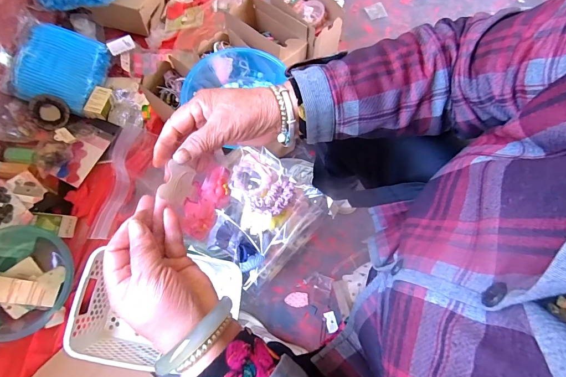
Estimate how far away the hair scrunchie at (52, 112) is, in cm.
82.3
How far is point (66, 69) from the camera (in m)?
0.808
